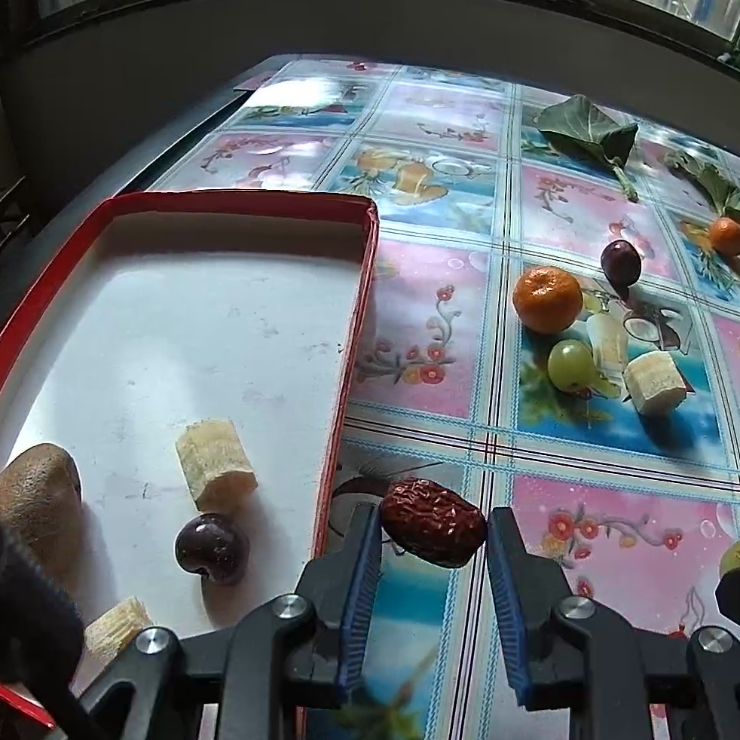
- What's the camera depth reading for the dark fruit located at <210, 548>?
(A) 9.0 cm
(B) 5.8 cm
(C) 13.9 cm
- C
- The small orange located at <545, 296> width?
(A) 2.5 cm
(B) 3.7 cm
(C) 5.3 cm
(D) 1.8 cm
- B
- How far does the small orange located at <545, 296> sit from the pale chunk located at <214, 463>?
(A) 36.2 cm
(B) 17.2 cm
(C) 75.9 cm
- B
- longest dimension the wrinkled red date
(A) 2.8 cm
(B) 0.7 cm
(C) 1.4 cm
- A
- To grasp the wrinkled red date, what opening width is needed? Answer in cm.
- 2.0 cm
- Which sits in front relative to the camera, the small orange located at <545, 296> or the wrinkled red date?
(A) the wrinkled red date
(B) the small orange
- A
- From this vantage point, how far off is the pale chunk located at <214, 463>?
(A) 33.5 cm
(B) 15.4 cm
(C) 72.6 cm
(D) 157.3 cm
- B
